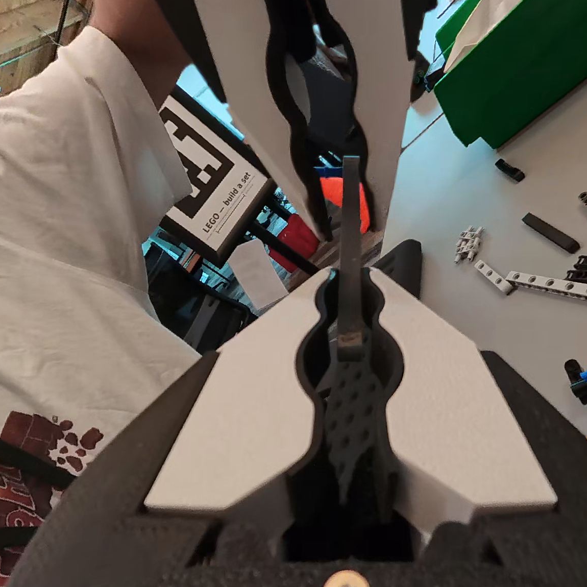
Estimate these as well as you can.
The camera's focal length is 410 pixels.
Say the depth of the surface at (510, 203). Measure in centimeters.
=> The surface at (510, 203) sits about 35.9 centimeters away.
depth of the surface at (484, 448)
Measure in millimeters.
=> Its depth is about 67 millimeters.
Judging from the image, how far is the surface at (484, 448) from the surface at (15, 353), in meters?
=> Around 0.370 meters, point to point.
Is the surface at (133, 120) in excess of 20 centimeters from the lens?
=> yes
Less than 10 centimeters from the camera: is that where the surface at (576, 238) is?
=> no
